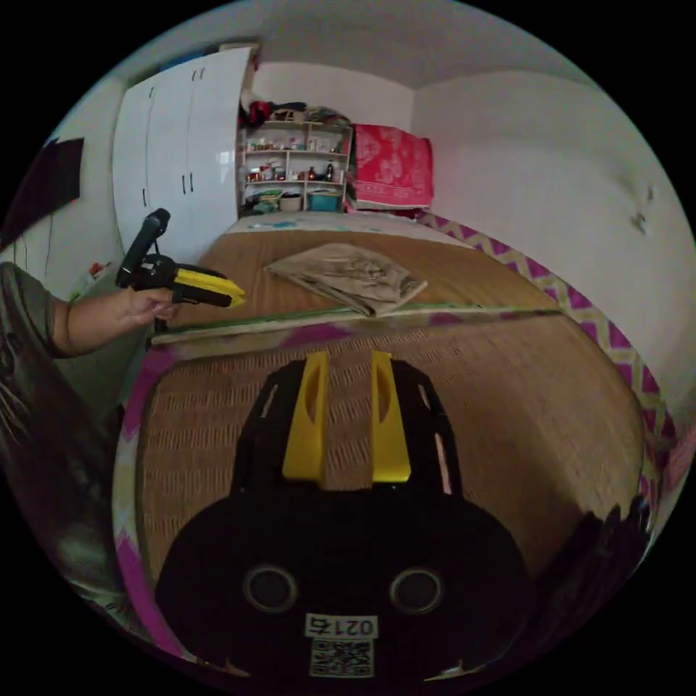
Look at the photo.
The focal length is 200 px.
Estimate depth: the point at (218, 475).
21 cm
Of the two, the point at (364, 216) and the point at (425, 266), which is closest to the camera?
the point at (425, 266)
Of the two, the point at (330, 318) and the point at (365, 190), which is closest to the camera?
the point at (330, 318)
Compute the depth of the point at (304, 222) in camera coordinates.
149 cm
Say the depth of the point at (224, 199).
143 cm
